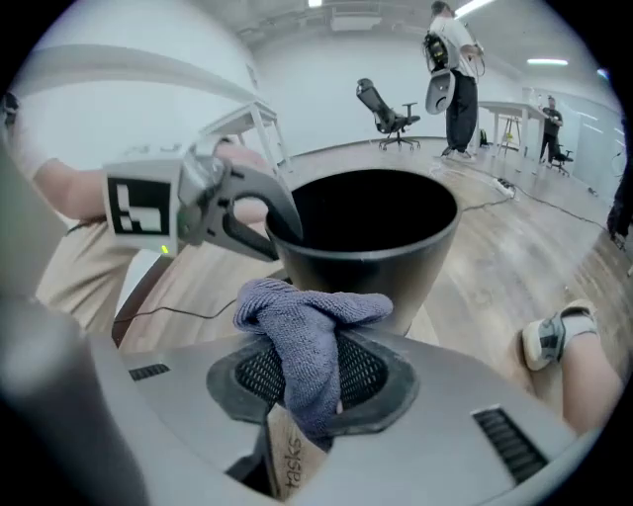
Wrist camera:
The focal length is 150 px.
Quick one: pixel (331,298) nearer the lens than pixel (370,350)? no
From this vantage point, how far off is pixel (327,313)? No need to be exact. 82 millimetres
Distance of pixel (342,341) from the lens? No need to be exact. 81 millimetres
